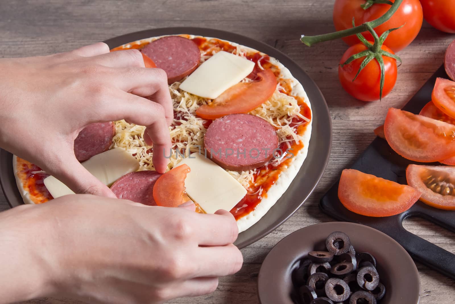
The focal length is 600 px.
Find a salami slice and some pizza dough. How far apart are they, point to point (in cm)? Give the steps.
Salami slice: at (240, 142), depth ≈ 52.7 cm
Pizza dough: at (200, 128), depth ≈ 55.1 cm
Offset across the image ≈ 3.9 cm
Depth offset = 55.1 - 52.7 = 2.4 cm
Total distance = sqrt(offset across the image^2 + depth offset^2) = sqrt(3.9^2 + 2.4^2) = 4.6 cm
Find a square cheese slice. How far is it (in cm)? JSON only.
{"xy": [99, 169], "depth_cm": 51.7}
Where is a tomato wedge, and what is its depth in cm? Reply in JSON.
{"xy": [241, 97], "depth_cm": 56.1}
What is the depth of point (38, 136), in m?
0.412
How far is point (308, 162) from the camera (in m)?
0.527
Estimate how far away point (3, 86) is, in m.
0.413
